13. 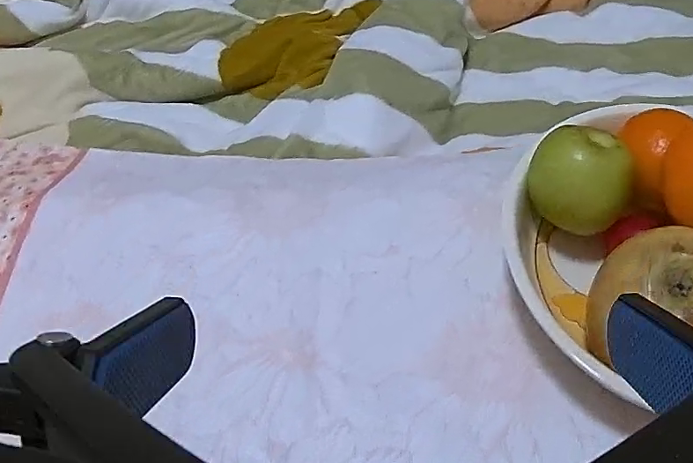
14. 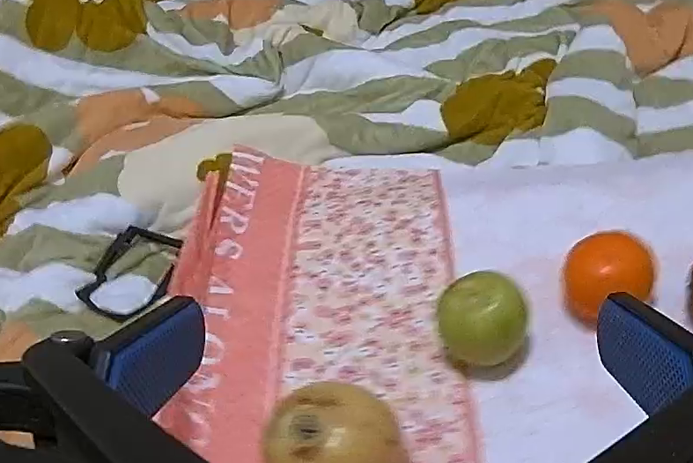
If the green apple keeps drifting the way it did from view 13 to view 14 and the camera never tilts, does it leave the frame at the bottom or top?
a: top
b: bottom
b: bottom
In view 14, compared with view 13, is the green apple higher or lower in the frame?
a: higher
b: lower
b: lower
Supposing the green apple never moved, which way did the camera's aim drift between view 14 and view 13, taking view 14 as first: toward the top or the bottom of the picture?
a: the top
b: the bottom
b: the bottom
